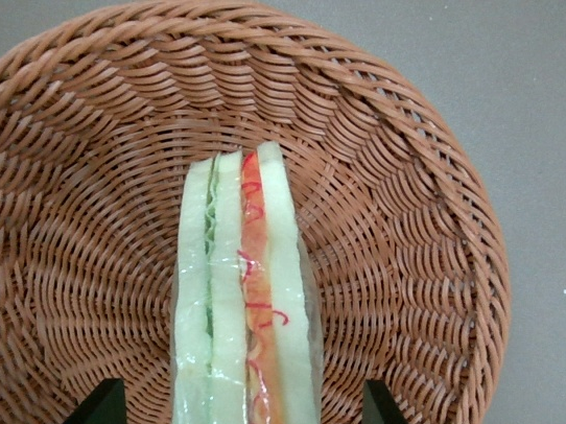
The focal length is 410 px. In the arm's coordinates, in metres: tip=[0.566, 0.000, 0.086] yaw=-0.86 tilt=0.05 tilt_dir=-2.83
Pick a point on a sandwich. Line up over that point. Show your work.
Sandwich: at (243, 334)
Where the gripper would land: (247, 385)
Gap right in the image ≈ 0.000 m
Gap up in the image ≈ 0.028 m
Image right, in the arm's axes = (cos(yaw), sin(yaw)) = (cos(-0.86), sin(-0.86)) = (0.652, -0.758)
Image up, in the arm's axes = (-sin(yaw), cos(yaw)) = (0.758, 0.652)
Move = gap right · image right + gap up · image up = 0.000 · (0.652, -0.758) + 0.028 · (0.758, 0.652) = (0.021, 0.018) m
Goal = tip + move = (0.566, 0.000) + (0.021, 0.018) = (0.587, 0.018) m
Length of the move = √(0.021² + 0.018²) = 0.028 m
Lined up before the move (within 0.02 m)? 0.028 ≥ 0.02, so no
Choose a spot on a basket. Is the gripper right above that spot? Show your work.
Basket: at (66, 262)
Where the gripper would land: (247, 385)
Gap right in the image ≈ -0.108 m
Gap up in the image ≈ 0.035 m
Image right, in the arm's axes = (cos(yaw), sin(yaw)) = (cos(-0.86), sin(-0.86)) = (0.652, -0.758)
Image up, in the arm's axes = (-sin(yaw), cos(yaw)) = (0.758, 0.652)
Move = gap right · image right + gap up · image up = -0.108 · (0.652, -0.758) + 0.035 · (0.758, 0.652) = (-0.044, 0.105) m
Goal = tip + move = (0.566, 0.000) + (-0.044, 0.105) = (0.522, 0.105) m
Length of the move = √((-0.044)² + 0.105²) = 0.114 m
Lined up (within 0.02 m)? 0.114 ≥ 0.02, so no
